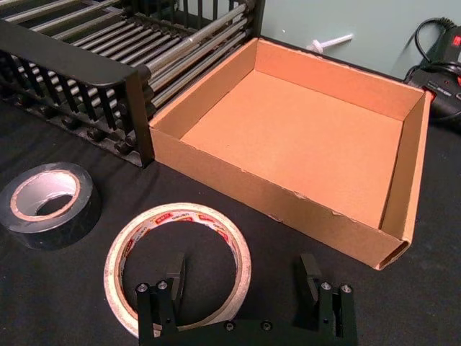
The vector from the dark roll at pixel (47, 205) to the brown box at pixel (273, 190) has a length of 0.170 meters.
The z-distance from the camera to the white tape at pixel (189, 215) is 0.210 meters.
From the image, the width of the brown box at pixel (273, 190) is estimated at 0.203 meters.
